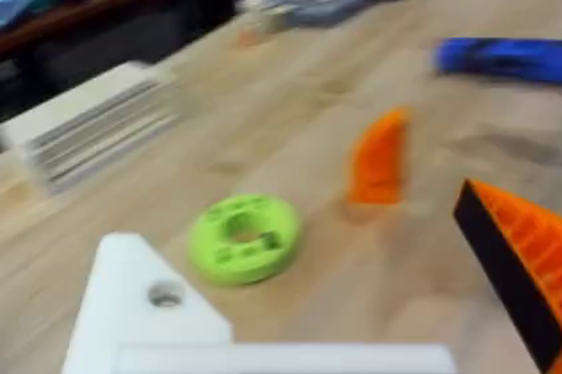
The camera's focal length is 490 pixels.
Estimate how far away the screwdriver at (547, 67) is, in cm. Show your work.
Actual size ≈ 4.2 cm
Opposite edges: (546, 82), (549, 41)
Apparent size = √((549 - 546)² + (82 - 41)²) = 41 px
Distance from the camera = focal length · actual size / apparent size = 490 · 4.2 / 41 = 50.2 cm
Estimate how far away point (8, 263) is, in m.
0.451
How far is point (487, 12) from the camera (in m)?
0.676
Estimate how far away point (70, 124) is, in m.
0.541
